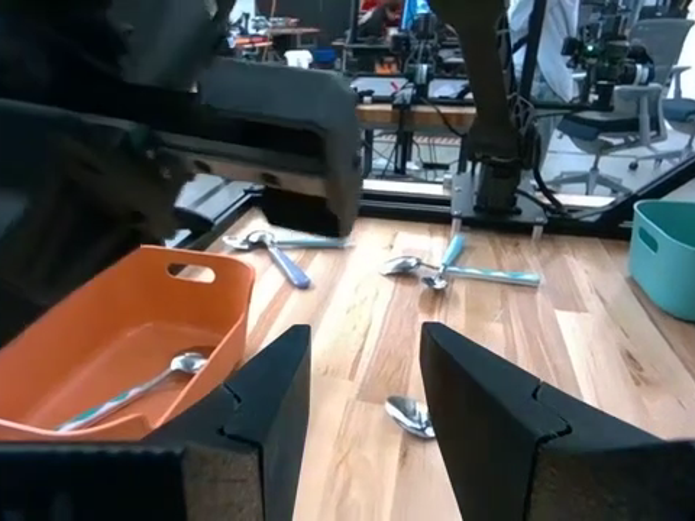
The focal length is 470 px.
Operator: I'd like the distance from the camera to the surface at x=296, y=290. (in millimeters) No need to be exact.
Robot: Maybe 506 millimetres.
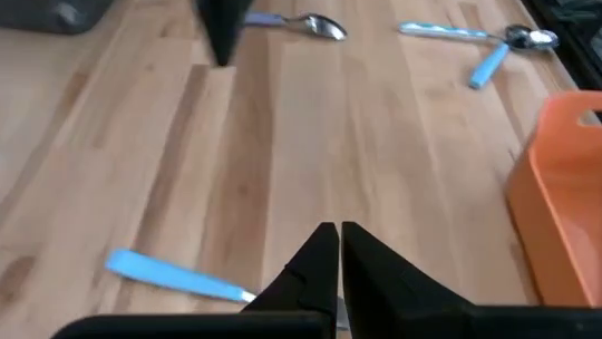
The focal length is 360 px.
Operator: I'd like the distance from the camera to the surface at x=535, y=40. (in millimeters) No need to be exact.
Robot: Maybe 405 millimetres.
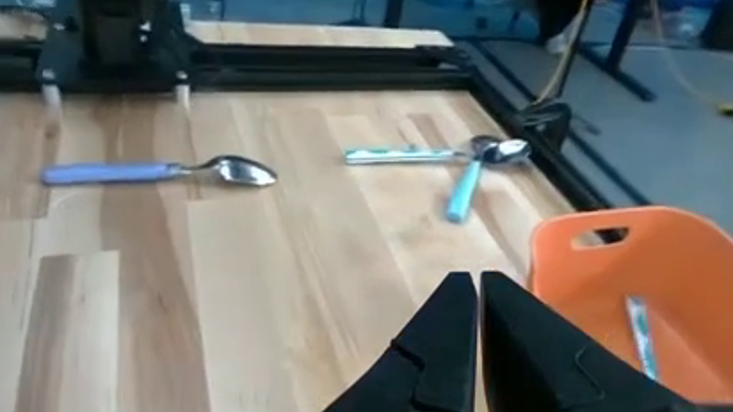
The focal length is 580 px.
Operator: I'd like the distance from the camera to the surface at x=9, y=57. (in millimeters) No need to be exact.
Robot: Maybe 541 millimetres.
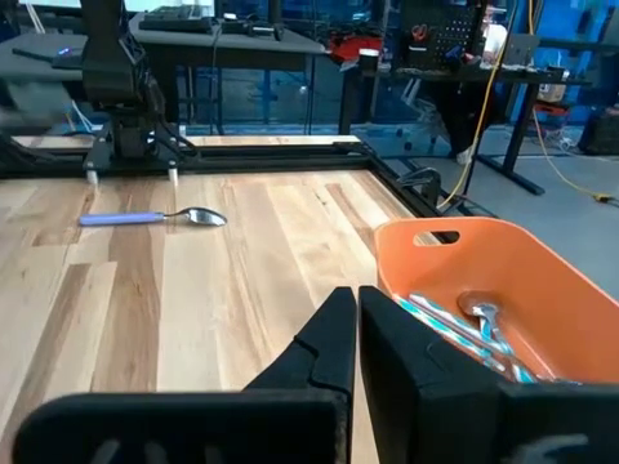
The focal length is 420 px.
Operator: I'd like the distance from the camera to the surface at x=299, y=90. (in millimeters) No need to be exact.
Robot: Maybe 3463 millimetres.
